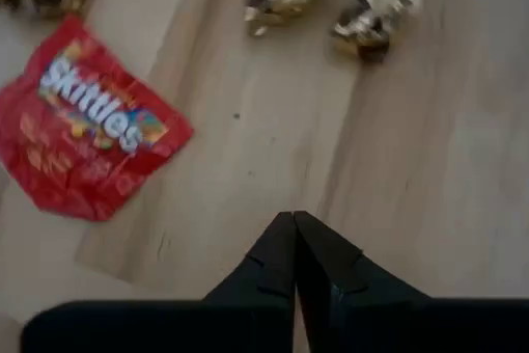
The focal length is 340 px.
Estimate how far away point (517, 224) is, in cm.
13.4
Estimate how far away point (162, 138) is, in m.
0.147
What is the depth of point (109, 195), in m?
0.142
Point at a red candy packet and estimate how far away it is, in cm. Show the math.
Pixel: (80, 130)
Edges: (20, 186), (130, 76)
Size in the image = √((130 - 20)² + (186 - 76)²) = 156 px
Physical size ≈ 6.6 cm
Distance = focal length · physical size / size in the image = 340 · 6.6 / 156 = 14.4 cm
